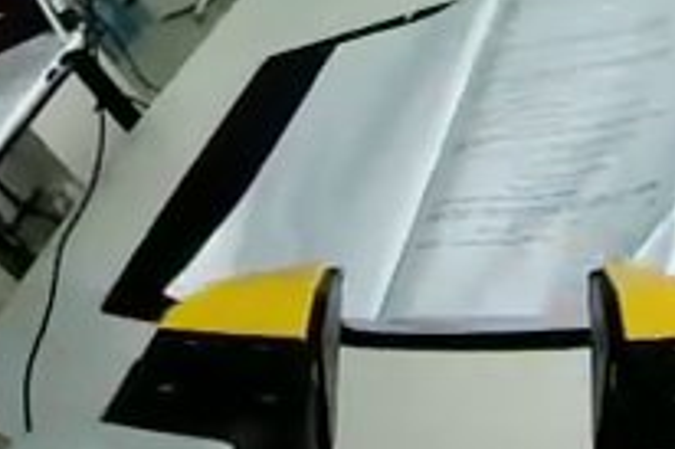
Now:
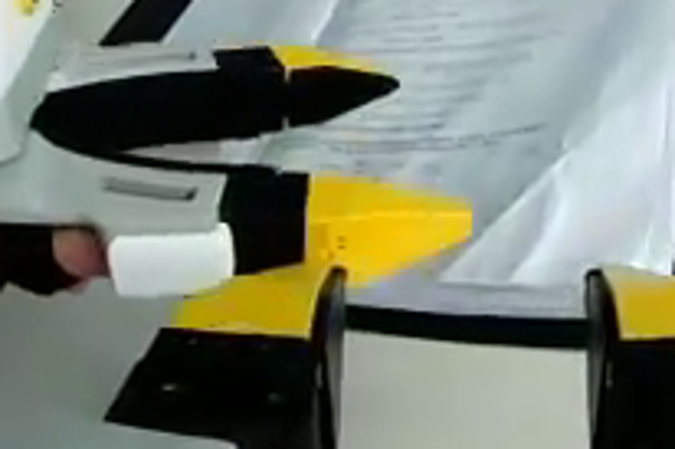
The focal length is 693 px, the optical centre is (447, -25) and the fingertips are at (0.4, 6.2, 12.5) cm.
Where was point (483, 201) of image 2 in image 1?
[617, 244]
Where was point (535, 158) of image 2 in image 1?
[655, 208]
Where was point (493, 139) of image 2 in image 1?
[618, 197]
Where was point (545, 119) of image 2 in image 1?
[657, 179]
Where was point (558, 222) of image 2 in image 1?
out of view
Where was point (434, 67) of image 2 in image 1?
[559, 146]
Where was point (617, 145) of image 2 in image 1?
out of view
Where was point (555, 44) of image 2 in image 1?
[656, 122]
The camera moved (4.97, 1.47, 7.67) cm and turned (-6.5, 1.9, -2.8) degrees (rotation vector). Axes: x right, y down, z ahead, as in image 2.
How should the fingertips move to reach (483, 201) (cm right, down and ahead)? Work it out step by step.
Match in image 1: (617, 244)
Lens distortion: too large to triangulate
Depth by eye ≈ 21.7 cm
Right of the camera ≈ 1.2 cm
Down from the camera ≈ 7.4 cm
Offset = (right, down, depth) − fingertips = (1.2, 7.4, 21.7) − (0.4, 6.2, 12.5) = (0.8, 1.2, 9.2) cm
Between the fingers? no
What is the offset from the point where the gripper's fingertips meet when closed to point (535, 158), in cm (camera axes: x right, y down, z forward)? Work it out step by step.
Match in image 1: (655, 208)
Lens distortion: too large to triangulate
Depth by eye ≈ 22.2 cm
Right of the camera ≈ 2.9 cm
Down from the camera ≈ 6.0 cm
Offset = (right, down, depth) − fingertips = (2.9, 6.0, 22.2) − (0.4, 6.2, 12.5) = (2.5, -0.2, 9.7) cm
Between the fingers? no
